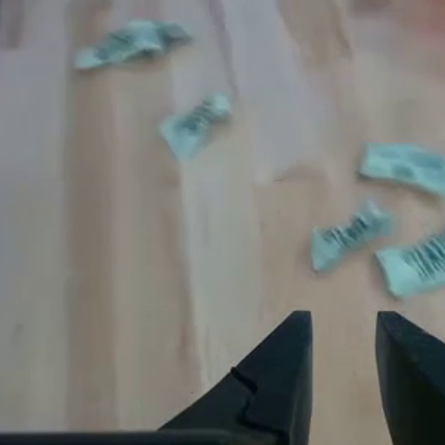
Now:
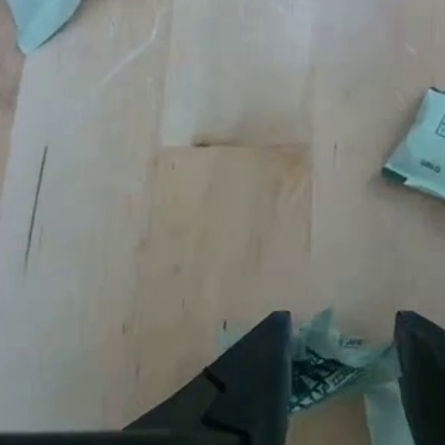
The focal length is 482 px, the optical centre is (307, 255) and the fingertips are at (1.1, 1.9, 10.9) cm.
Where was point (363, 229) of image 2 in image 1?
[356, 198]
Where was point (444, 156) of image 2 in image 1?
[382, 163]
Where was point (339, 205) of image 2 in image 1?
[344, 191]
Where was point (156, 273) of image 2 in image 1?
[271, 234]
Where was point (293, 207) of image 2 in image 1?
[324, 196]
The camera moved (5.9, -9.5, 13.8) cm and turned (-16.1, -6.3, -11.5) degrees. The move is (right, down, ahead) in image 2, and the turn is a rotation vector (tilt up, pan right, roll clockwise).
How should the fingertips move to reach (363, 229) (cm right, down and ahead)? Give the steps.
In image 1: (356, 198)
Lens distortion: small
With the camera's turn undone = (356, 198) rotated by (16.1, 6.3, 11.5) degrees = (442, 68)
Shift in y = 68 - 229 = -161 px
Pixels from centre = 68 - 255 = -187 px
Depth = (focal length * move down - pixels from centre * move ahead) / shift = (482 * (-9.5) - (-187) * 13.8) / (-161) = (-4579 - (-2580.6)) / (-161) = -1998.4 / (-161) = 12.4 cm
Right of the camera = (x - centre x) * depth / focal length = (363 - 307) * 12.4 / 482 = 1.4 cm
Down from the camera = (y - centre y) * depth / focal length = (229 - 255) * 12.4 / 482 = -0.7 cm
From the fingertips = (right, down, depth) - fingertips = (1.4, -0.7, 12.4) - (1.1, 1.9, 10.9) = (0.3, -2.6, 1.5) cm
Between the fingers? no
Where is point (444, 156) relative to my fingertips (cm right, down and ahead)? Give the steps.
In image 1: (382, 163)
Lens distortion: small
With the camera's turn undone = (382, 163) rotated by (16.1, 6.3, 11.5) degrees = (482, 32)
Shift in y = 32 - 156 = -124 px
Pixels from centre = 32 - 255 = -223 px
Depth = (focal length * move down - pixels from centre * move ahead) / shift = (482 * (-9.5) - (-223) * 13.8) / (-124) = (-4579 - (-3077.4)) / (-124) = -1501.6 / (-124) = 12.1 cm
Right of the camera = (x - centre x) * depth / focal length = (444 - 307) * 12.1 / 482 = 3.4 cm
Down from the camera = (y - centre y) * depth / focal length = (156 - 255) * 12.1 / 482 = -2.5 cm
From the fingertips = (right, down, depth) - fingertips = (3.4, -2.5, 12.1) - (1.1, 1.9, 10.9) = (2.3, -4.4, 1.2) cm
Between the fingers? no
